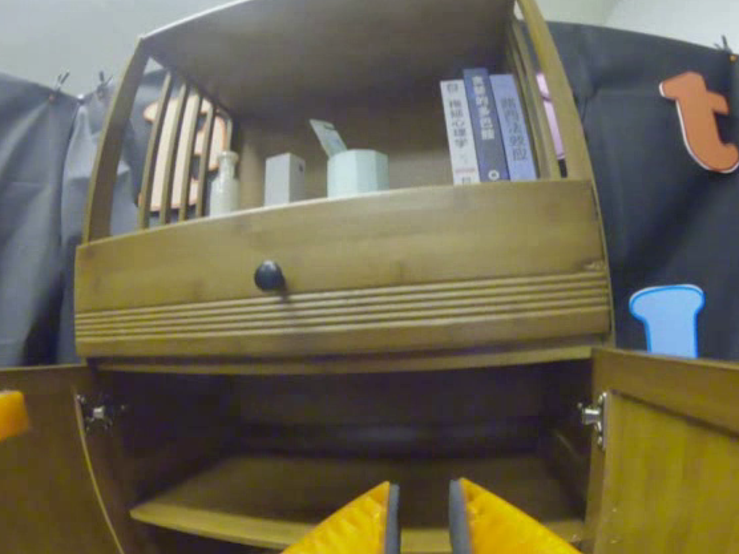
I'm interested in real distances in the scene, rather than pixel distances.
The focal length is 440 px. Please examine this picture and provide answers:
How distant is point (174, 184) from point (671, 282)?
2.831ft

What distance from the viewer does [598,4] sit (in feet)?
5.712

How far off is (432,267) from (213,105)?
2.069 feet

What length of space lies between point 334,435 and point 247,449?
0.154 m

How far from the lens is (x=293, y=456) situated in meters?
0.600

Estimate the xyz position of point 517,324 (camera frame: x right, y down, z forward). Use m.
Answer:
(0.105, 0.038, 0.288)

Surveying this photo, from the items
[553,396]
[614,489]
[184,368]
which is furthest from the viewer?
[553,396]

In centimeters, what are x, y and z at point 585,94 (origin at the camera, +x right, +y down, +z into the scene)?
(42.0, -42.9, 70.8)

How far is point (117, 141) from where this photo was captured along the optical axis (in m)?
0.463

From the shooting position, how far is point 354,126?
0.716 meters

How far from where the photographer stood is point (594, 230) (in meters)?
0.292

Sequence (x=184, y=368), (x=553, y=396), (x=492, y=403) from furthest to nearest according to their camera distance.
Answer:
(x=492, y=403)
(x=553, y=396)
(x=184, y=368)

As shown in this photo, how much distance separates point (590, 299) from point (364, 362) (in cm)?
17.8

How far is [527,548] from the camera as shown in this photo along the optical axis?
0.082 metres

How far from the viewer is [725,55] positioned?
0.636 meters

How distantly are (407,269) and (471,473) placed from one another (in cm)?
36.5

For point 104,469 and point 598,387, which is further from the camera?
point 104,469

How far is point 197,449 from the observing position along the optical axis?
0.534m

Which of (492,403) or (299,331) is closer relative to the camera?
(299,331)

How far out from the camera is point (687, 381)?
160 millimetres

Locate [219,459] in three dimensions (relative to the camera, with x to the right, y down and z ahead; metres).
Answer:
(-0.240, 0.313, 0.577)

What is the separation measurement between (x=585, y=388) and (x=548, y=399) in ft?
0.630

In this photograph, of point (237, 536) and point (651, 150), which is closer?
point (237, 536)
